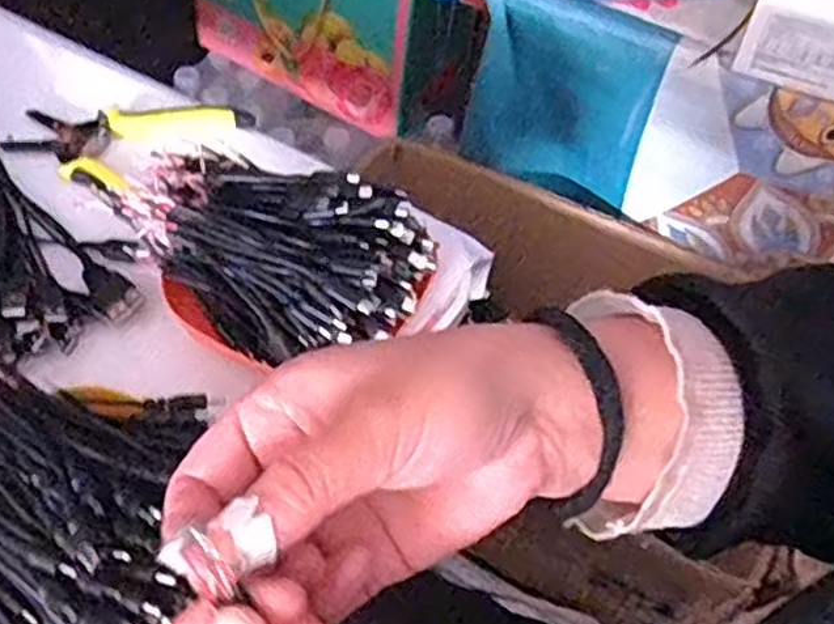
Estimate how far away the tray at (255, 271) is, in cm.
47.9
